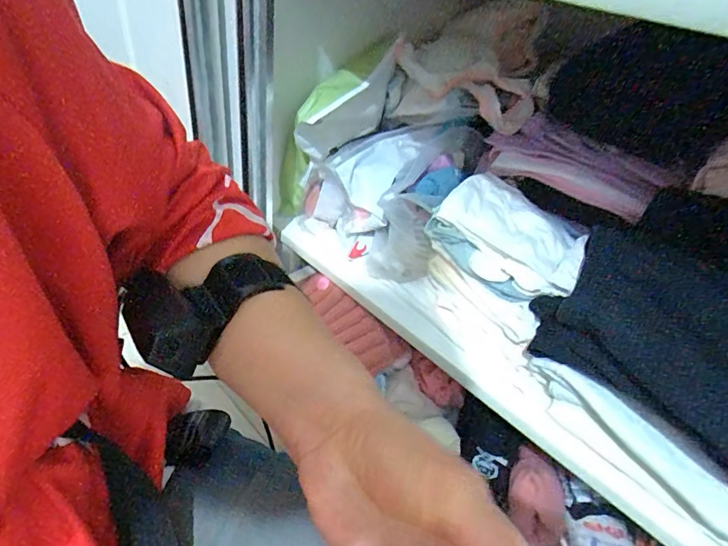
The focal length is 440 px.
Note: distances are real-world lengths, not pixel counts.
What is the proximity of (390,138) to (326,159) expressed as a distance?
10.5 centimetres

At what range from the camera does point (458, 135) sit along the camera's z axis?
585mm

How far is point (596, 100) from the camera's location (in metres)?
0.493

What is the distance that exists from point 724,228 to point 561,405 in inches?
8.21

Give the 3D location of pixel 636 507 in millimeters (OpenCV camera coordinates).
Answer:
(229, 197, 385)

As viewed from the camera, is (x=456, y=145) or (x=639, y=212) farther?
(x=456, y=145)

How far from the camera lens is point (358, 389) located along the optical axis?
0.678ft

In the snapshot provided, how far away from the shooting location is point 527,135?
559 millimetres

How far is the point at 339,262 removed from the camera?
592mm

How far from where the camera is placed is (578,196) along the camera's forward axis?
52.0 centimetres

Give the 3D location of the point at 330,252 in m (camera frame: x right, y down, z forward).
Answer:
(-0.047, -0.028, 0.598)

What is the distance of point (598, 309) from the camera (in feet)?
1.431

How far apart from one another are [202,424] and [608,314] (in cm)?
37.3

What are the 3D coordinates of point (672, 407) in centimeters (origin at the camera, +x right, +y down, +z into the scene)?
(25.3, 11.0, 37.8)

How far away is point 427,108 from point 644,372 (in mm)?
395

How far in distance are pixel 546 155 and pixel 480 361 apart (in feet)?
0.851

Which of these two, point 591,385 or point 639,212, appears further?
point 639,212

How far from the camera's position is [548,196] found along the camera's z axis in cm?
53.8

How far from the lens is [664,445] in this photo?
1.213ft

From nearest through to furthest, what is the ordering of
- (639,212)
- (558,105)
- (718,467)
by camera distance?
(718,467) → (639,212) → (558,105)

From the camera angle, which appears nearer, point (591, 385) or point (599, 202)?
point (591, 385)

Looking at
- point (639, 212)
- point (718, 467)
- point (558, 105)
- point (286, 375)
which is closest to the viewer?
point (286, 375)

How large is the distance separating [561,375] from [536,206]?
21.9 cm
